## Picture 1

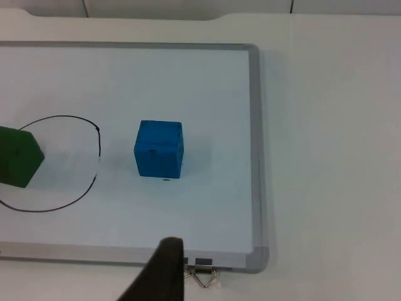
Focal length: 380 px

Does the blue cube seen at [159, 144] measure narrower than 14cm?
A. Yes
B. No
A. Yes
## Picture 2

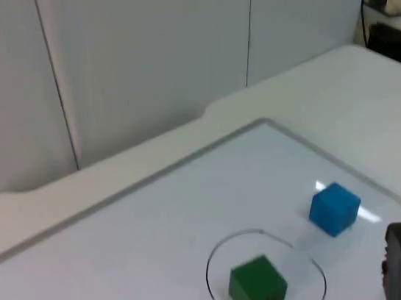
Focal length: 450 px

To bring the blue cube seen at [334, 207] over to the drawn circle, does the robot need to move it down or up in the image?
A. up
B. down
B. down
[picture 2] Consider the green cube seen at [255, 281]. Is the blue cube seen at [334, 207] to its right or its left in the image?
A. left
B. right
B. right
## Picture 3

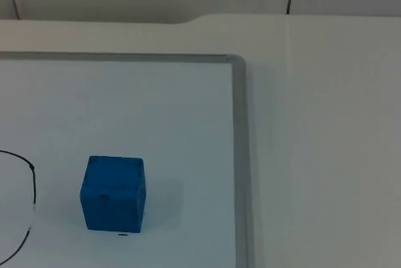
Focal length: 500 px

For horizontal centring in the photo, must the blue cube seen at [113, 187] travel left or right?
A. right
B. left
A. right
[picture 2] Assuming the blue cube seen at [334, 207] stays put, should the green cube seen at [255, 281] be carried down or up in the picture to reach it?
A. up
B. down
A. up
